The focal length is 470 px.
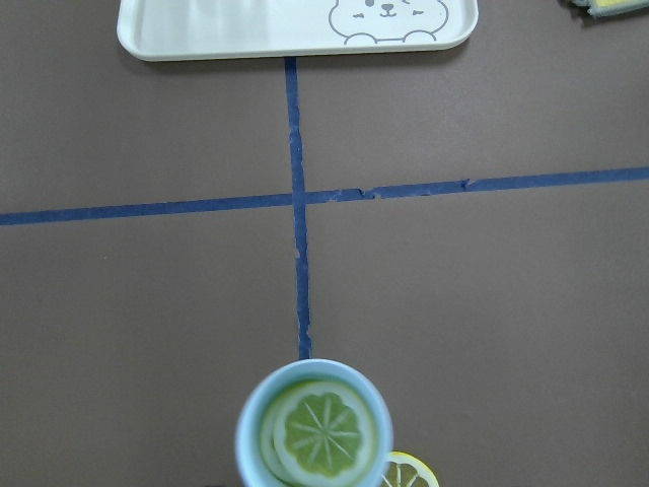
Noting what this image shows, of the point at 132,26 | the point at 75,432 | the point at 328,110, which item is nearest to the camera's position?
the point at 75,432

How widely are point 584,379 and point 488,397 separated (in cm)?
6.7

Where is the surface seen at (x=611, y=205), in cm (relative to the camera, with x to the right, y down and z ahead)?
(21.6, -2.8, 35.4)

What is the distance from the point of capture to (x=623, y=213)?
35.2 centimetres

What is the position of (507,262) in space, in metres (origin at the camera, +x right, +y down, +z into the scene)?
(0.134, 0.015, 0.345)

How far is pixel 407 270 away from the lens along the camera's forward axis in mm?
346

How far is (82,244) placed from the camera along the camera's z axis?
1.186 feet

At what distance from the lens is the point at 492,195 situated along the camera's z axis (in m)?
0.360

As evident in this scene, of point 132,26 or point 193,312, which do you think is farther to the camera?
point 132,26

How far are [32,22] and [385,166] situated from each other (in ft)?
1.142

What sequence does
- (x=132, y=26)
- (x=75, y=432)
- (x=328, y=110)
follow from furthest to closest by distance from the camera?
(x=132, y=26), (x=328, y=110), (x=75, y=432)

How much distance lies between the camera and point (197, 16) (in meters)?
0.417

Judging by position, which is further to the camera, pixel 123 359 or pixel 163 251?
pixel 163 251

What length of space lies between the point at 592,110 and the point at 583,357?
7.76 inches

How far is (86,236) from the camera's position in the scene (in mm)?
363

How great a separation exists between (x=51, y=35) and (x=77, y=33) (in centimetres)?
2.4

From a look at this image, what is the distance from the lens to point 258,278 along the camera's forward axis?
34.9 centimetres

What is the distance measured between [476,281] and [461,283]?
0.010 metres

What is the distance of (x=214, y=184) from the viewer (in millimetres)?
371

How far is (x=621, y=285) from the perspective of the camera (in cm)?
33.7

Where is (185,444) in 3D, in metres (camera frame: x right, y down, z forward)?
(-0.095, 0.138, 0.318)

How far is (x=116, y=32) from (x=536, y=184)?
381mm
